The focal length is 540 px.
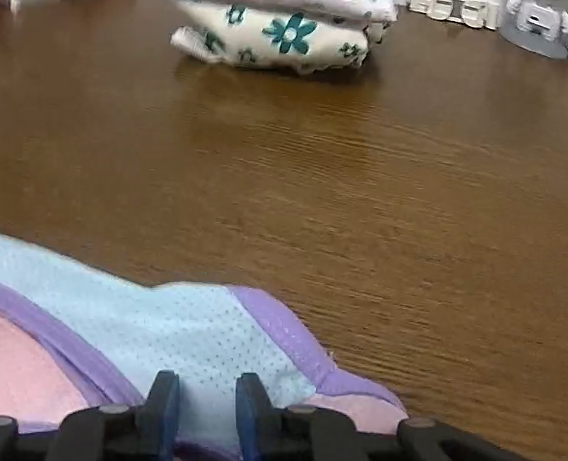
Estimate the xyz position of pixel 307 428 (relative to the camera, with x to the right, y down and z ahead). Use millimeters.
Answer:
(5, 35, 92)

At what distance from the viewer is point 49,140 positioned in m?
0.294

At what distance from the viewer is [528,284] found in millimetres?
230

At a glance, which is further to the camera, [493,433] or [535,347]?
[535,347]

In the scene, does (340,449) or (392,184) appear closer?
(340,449)

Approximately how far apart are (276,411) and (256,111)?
0.256 metres

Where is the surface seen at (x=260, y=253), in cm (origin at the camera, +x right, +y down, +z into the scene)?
(-1.0, 1.0, 23.0)

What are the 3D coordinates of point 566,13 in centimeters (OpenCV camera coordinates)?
(32.1, -24.0, 50.9)

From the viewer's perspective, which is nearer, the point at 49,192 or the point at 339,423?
the point at 339,423

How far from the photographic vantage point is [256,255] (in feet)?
0.751

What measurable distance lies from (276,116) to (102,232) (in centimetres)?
14.3

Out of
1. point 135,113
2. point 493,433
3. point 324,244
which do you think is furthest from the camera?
point 135,113

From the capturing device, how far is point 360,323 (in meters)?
0.205

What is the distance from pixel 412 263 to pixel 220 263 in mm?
84

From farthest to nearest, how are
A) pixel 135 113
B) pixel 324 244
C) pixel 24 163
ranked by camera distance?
pixel 135 113 → pixel 24 163 → pixel 324 244

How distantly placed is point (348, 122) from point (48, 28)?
1.050 feet

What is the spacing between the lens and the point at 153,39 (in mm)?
434

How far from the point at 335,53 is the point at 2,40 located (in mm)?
316

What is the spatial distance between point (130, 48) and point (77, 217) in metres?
0.231

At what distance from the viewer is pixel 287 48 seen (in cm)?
35.1

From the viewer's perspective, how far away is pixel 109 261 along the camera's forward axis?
219 mm

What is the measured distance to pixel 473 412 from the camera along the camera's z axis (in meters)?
0.176

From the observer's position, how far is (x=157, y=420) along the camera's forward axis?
0.098 metres
